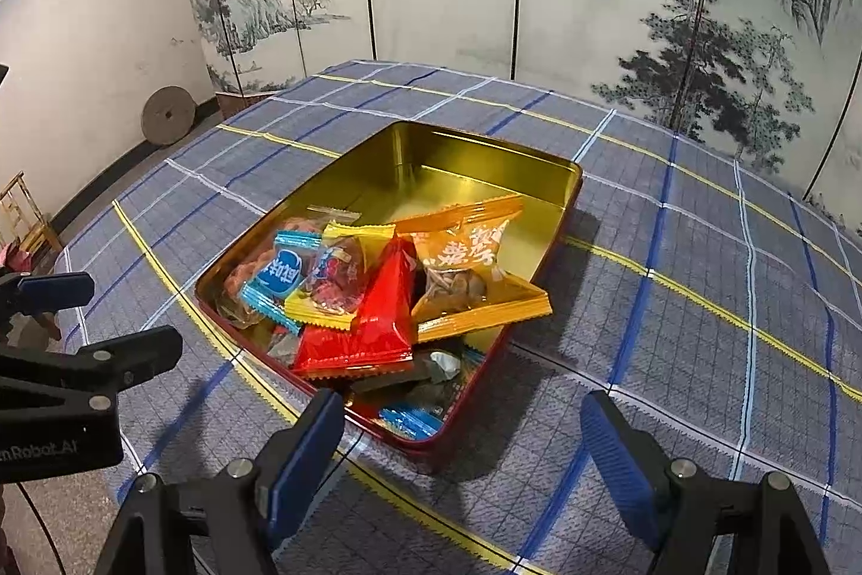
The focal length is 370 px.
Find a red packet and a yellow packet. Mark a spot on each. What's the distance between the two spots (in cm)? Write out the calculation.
Red packet: at (376, 343), depth ≈ 14.9 cm
Yellow packet: at (330, 295), depth ≈ 16.1 cm
Difference across the image ≈ 3.2 cm
Depth difference = 16.1 - 14.9 = 1.2 cm
Distance = sqrt(difference across the image^2 + depth difference^2) = sqrt(3.2^2 + 1.2^2) = 3.4 cm
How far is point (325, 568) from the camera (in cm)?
12.9
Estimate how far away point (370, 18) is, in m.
0.957
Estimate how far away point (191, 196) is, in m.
0.329
